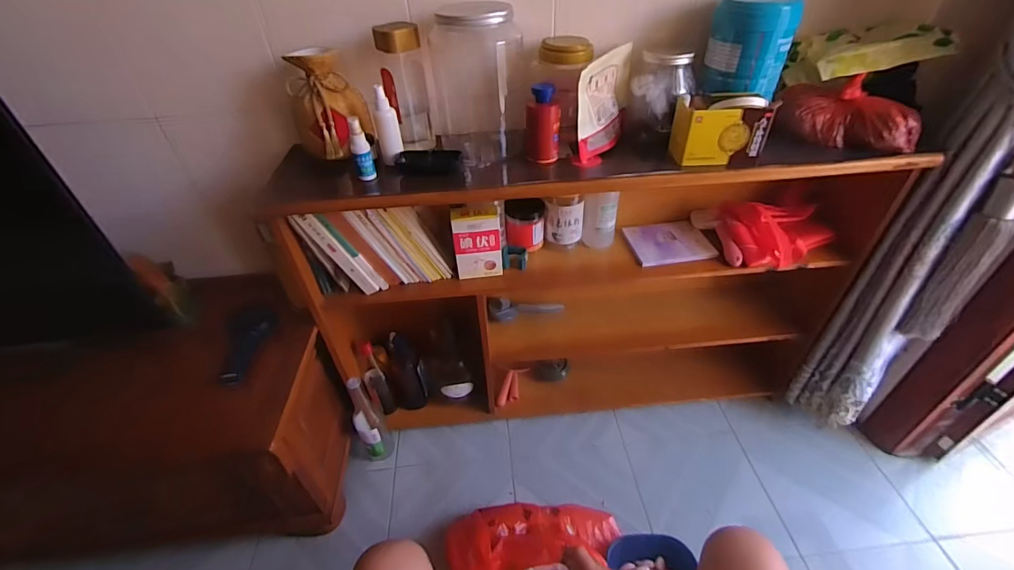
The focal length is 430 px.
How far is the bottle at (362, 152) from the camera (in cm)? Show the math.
Endpoints: (352, 116), (369, 181)
Actual span ≈ 11.0 cm
Apparent span = √((369 - 352)² + (181 - 116)²) = 67 px
Distance from the camera = focal length × actual span / apparent span = 430 × 11.0 / 67 = 70.6 cm
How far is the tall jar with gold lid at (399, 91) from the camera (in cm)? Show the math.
Endpoints: (393, 21), (416, 148)
Actual span ≈ 23.0 cm
Apparent span = √((416 - 393)² + (148 - 21)²) = 129 px
Distance from the camera = focal length × actual span / apparent span = 430 × 23.0 / 129 = 76.7 cm
